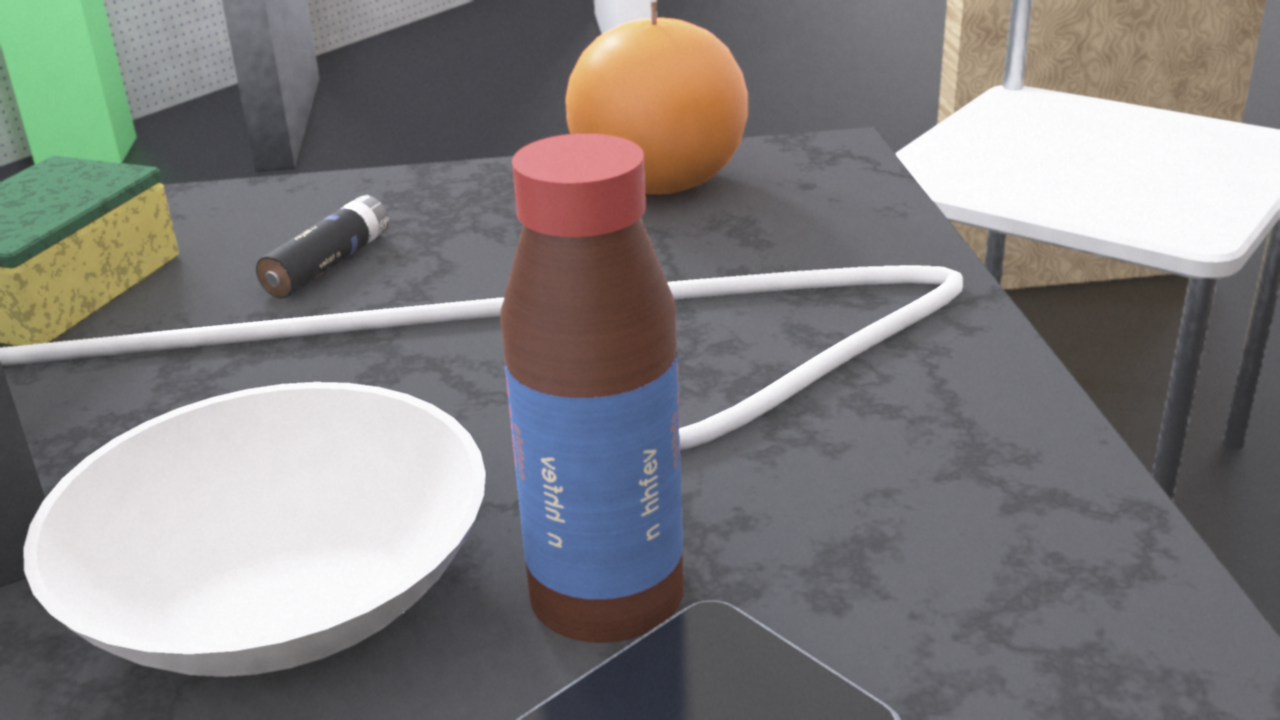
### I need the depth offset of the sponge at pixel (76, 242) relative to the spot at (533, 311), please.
200 mm

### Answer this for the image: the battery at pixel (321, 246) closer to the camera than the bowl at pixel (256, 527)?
no

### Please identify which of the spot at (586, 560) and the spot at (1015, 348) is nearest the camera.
the spot at (586, 560)

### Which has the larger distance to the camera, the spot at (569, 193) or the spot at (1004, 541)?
the spot at (1004, 541)

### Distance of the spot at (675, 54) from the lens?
559 mm

